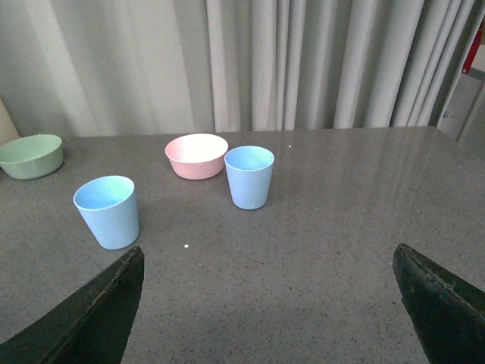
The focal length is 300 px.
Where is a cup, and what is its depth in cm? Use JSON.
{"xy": [98, 210], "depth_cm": 36.9}
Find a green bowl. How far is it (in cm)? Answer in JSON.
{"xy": [27, 164], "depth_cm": 56.0}
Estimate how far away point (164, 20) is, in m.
0.607
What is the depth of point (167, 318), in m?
0.331
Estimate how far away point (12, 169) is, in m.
0.562
